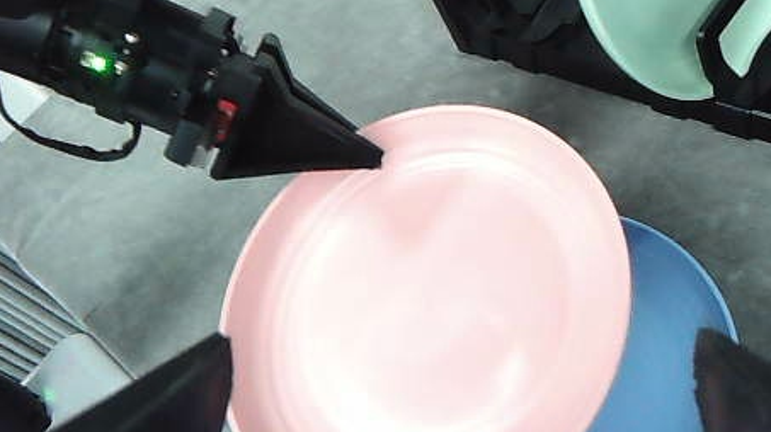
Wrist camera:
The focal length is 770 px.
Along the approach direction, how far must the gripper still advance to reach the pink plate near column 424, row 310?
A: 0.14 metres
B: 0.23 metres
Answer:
B
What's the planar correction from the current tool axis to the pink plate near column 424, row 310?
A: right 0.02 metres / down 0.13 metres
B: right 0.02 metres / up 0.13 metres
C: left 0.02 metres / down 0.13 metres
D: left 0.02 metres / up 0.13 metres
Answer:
C
